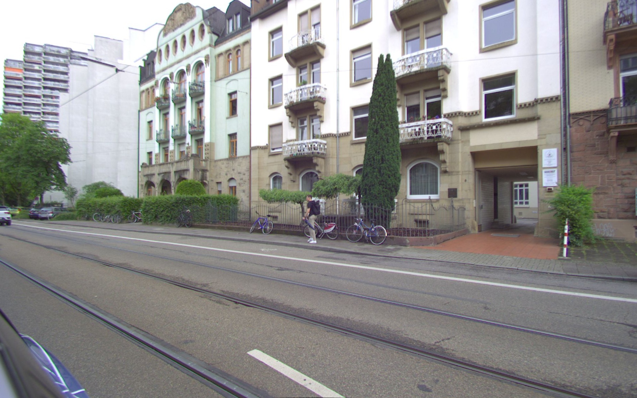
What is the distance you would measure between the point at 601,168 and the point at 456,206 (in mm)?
5550

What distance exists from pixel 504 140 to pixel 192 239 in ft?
48.7

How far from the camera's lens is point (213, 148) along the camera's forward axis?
1151 inches

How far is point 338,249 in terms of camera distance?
447 inches

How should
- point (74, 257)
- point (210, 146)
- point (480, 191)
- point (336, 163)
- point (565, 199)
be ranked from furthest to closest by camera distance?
point (210, 146) > point (336, 163) > point (480, 191) > point (565, 199) > point (74, 257)

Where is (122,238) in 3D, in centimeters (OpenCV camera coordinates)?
(-885, 184, 1535)

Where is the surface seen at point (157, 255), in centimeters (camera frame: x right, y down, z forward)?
(-463, 167, 983)

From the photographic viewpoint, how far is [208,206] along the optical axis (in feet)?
75.3

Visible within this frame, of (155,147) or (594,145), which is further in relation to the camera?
(155,147)

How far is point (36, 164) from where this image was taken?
42.7m

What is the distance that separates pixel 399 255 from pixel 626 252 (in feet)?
21.6

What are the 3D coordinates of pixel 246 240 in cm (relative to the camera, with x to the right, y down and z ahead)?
(-280, 174, 1390)

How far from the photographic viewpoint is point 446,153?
16133 millimetres

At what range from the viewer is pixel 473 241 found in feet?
41.8

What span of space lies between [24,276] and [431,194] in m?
16.4

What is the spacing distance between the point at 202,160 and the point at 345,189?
18181mm

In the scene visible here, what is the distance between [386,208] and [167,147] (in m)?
27.9

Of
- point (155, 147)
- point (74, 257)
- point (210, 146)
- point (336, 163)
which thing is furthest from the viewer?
point (155, 147)

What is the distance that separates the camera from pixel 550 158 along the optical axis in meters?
13.9

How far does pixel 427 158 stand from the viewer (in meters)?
17.3

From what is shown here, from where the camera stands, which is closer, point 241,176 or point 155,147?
point 241,176

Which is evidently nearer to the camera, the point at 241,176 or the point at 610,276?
the point at 610,276

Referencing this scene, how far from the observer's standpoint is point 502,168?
17228 mm
